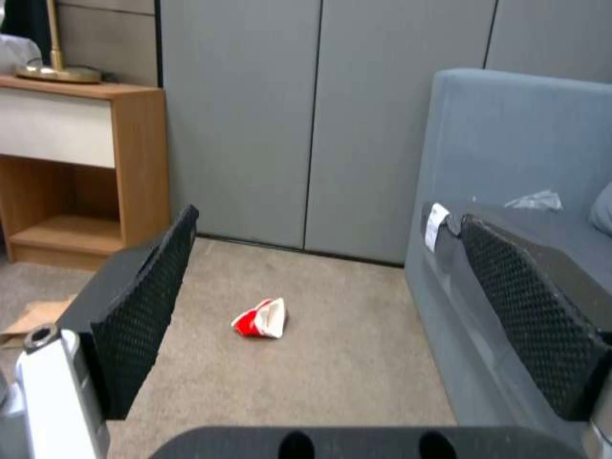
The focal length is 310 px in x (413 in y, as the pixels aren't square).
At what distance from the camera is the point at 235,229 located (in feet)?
4.008

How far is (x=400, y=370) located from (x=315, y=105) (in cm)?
68.9

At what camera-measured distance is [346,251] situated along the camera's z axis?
120.9 centimetres

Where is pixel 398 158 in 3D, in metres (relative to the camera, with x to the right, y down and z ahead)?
(0.322, -0.189, 1.096)

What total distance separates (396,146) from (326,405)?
0.711 meters

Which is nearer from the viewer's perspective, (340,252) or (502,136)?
(502,136)

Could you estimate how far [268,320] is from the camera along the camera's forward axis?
2.676 ft

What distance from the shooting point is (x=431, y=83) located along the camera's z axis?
102.3 cm

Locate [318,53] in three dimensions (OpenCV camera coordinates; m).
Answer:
(0.040, -0.440, 1.033)

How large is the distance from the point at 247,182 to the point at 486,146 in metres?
0.789

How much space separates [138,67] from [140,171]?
0.309 meters

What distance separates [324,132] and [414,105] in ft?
1.006

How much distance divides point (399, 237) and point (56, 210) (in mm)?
1251

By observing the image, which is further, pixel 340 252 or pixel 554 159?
pixel 340 252

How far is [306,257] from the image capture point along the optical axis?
119.2 centimetres

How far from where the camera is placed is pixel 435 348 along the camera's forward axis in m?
0.800

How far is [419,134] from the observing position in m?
1.069

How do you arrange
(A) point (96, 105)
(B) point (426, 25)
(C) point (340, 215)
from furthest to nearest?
(C) point (340, 215), (B) point (426, 25), (A) point (96, 105)

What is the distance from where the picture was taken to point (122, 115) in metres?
0.864

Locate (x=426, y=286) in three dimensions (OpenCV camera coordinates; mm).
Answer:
(343, 120, 887)

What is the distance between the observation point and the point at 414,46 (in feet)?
3.283

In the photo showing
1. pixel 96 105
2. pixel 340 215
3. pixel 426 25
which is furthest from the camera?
pixel 340 215

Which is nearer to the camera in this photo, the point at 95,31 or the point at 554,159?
the point at 554,159
